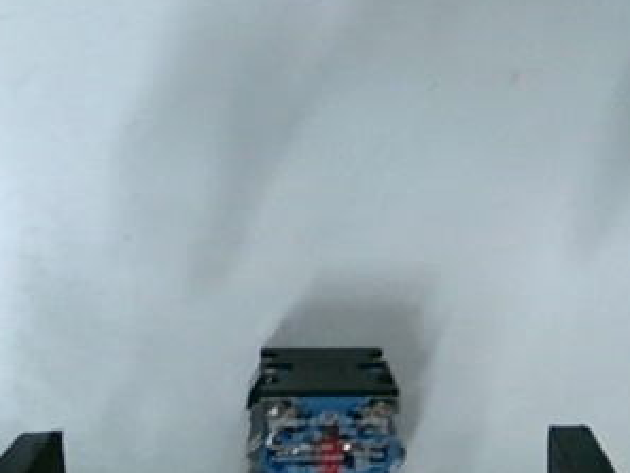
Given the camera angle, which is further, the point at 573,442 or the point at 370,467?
the point at 370,467

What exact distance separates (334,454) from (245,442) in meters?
0.04

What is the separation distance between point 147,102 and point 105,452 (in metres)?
0.10

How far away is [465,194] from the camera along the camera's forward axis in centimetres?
22.1

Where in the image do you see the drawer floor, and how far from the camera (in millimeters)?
(315,58), 209 millimeters

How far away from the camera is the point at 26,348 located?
22.5 centimetres

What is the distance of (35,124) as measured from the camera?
8.22 inches

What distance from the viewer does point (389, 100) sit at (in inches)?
8.39

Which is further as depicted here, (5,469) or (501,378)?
(501,378)

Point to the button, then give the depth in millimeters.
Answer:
(325,450), 204 millimeters

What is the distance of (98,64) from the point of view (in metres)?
0.21

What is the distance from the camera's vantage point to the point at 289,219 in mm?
221

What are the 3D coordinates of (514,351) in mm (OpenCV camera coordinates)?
(57, 32, 235)

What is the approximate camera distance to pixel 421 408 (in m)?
0.24

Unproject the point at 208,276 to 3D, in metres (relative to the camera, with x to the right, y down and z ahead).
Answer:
(-0.028, 0.010, 0.225)

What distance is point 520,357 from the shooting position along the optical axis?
0.24 metres

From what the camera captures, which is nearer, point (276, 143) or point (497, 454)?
point (276, 143)

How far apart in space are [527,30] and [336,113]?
55 mm

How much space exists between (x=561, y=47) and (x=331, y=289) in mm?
90
